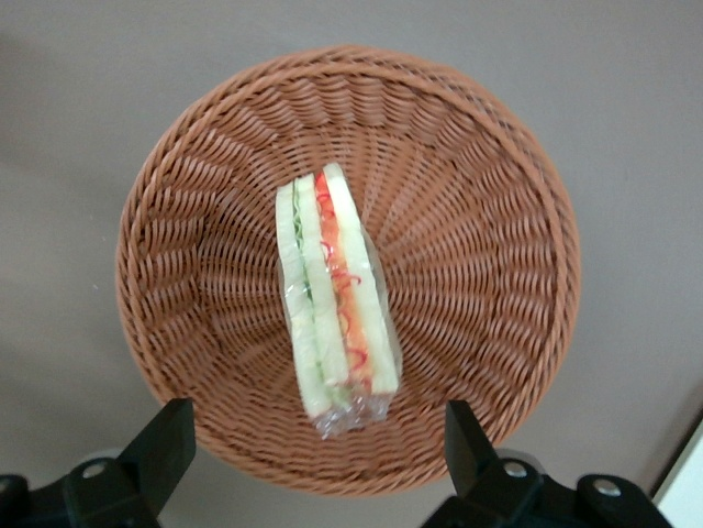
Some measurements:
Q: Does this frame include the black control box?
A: no
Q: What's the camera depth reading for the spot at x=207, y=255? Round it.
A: approx. 12 inches
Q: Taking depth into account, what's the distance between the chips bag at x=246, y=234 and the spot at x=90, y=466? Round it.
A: not visible
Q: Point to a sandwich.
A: x=335, y=297
